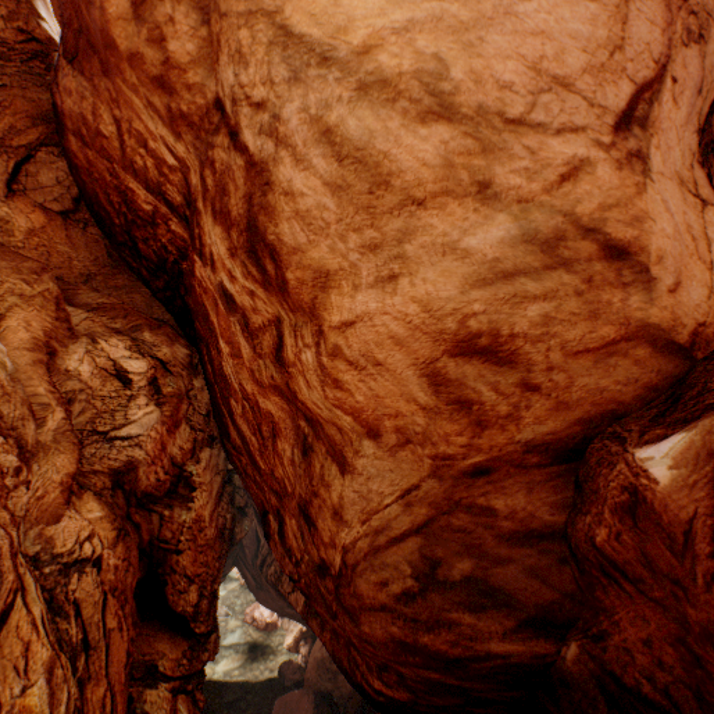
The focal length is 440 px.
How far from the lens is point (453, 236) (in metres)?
7.51

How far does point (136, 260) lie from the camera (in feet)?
51.6

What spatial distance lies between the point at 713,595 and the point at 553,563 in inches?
110

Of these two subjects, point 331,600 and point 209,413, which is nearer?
point 331,600

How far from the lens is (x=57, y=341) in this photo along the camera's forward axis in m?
10.8

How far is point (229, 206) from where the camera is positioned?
30.2 ft

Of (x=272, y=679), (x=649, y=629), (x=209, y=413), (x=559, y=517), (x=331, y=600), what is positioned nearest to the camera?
(x=649, y=629)

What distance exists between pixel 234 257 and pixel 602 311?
719 cm

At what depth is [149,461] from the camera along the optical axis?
11.6 meters

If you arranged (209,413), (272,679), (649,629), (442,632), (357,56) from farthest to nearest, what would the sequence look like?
1. (272,679)
2. (209,413)
3. (442,632)
4. (649,629)
5. (357,56)

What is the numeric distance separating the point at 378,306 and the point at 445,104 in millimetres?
3294

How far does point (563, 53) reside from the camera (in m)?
7.55

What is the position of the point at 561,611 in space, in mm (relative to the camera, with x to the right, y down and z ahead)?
(4034, 5036, 8958)

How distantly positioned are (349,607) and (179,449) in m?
6.45

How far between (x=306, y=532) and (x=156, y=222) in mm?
10043

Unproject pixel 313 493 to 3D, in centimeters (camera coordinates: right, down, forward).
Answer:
(-99, 303, 985)

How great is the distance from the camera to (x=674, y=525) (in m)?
6.87

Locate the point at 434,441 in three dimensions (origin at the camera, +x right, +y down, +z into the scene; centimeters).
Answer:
(146, 161, 860)

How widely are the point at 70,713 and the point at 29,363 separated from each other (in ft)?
21.8

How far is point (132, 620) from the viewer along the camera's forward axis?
402 inches

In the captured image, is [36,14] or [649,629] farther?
[36,14]

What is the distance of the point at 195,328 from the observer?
15.0 m

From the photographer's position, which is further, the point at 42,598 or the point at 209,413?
the point at 209,413
